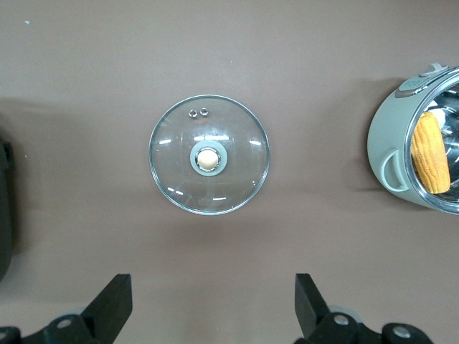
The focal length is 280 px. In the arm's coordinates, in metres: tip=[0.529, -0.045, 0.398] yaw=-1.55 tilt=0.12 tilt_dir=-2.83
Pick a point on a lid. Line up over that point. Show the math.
Lid: at (209, 147)
Where the gripper would land: (219, 166)
Offset right in the picture ≈ -0.018 m
Offset up in the picture ≈ 0.039 m
Picture right, in the arm's axes = (cos(yaw), sin(yaw)) = (cos(-1.55), sin(-1.55)) = (0.021, -1.000)
Picture up, in the arm's axes = (-sin(yaw), cos(yaw)) = (1.000, 0.021)
Move = offset right × picture right + offset up × picture up = -0.018 × (0.021, -1.000) + 0.039 × (1.000, 0.021) = (0.039, 0.019) m
New position = tip + move = (0.529, -0.045) + (0.039, 0.019) = (0.568, -0.026) m
Length of the move = √(0.039² + 0.019²) = 0.043 m
Lined up to begin with (within 0.02 m)? 0.043 ≥ 0.02, so no
